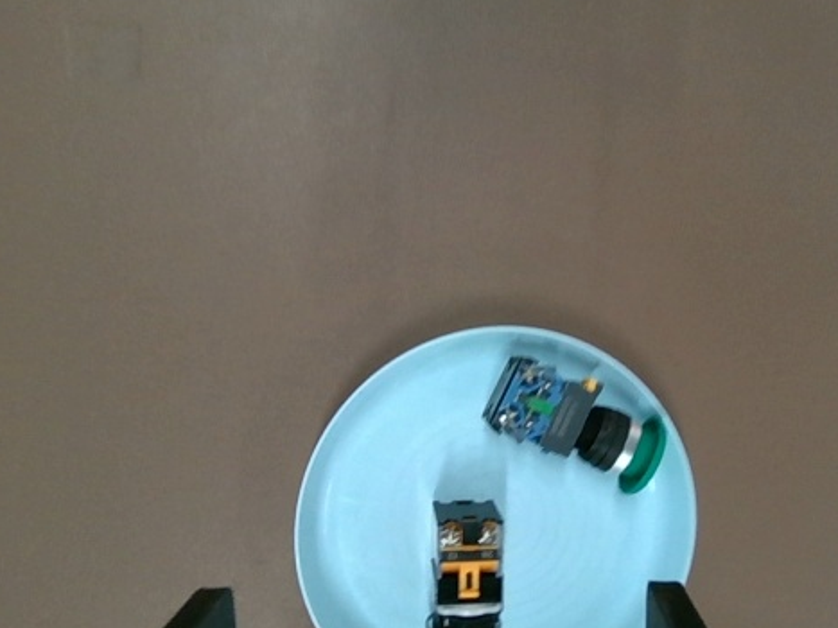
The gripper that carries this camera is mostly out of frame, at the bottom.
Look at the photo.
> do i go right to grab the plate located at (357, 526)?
No
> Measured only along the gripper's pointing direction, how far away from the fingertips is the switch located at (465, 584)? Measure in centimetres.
11.9 cm
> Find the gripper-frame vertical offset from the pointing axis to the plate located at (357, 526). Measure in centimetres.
Down by 3.9 cm
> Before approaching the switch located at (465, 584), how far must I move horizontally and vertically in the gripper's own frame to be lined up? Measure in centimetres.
Right by 0.1 cm, down by 5.1 cm
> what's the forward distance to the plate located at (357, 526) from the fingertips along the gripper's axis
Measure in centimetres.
15.3 cm
